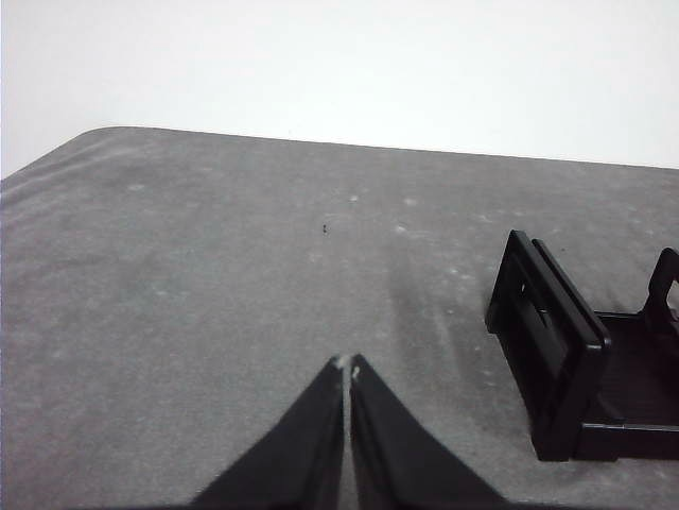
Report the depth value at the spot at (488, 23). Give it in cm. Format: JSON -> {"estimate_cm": 64.5}
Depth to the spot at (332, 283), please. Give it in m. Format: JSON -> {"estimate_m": 0.399}
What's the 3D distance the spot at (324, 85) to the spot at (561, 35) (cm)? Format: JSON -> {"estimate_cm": 32.7}
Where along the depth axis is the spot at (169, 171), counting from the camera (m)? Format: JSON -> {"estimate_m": 0.585}
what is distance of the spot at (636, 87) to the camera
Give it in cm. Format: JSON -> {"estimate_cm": 68.1}
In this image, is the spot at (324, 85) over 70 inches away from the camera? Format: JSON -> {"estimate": false}
